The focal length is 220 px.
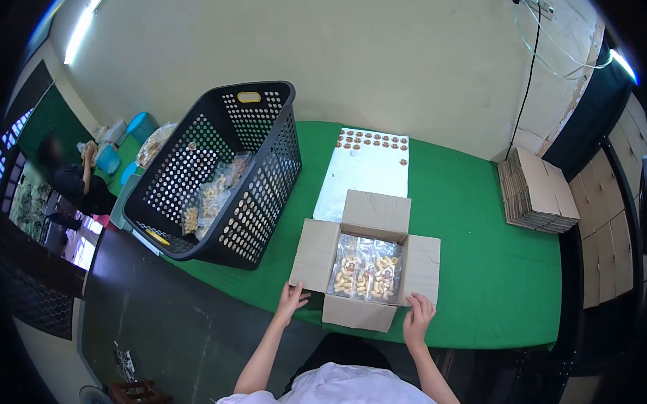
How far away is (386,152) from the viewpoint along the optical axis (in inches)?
33.29

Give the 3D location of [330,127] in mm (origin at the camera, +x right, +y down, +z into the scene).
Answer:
(31, -336, 933)

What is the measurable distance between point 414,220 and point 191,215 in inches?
32.32

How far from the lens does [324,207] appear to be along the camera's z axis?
2.483ft

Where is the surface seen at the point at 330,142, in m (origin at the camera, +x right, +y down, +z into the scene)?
(0.028, -0.254, 0.897)

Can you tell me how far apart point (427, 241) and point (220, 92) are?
0.852 metres

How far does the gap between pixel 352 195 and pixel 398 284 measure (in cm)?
28.8

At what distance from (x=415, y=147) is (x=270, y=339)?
88.0cm

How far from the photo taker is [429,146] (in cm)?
85.8

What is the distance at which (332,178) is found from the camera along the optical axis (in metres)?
0.818

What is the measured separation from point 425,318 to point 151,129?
79.93 inches

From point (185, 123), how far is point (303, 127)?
52.0cm

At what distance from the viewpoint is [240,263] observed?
548mm

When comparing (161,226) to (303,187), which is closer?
(161,226)

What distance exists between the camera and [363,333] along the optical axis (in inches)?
20.84

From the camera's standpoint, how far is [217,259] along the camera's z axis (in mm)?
430

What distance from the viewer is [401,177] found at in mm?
784

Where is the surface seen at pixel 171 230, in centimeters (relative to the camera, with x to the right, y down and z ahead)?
(-53.4, 9.7, 61.8)

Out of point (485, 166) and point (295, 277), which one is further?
point (485, 166)

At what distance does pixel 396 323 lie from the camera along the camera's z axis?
49.7 cm

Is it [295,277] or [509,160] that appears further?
[509,160]
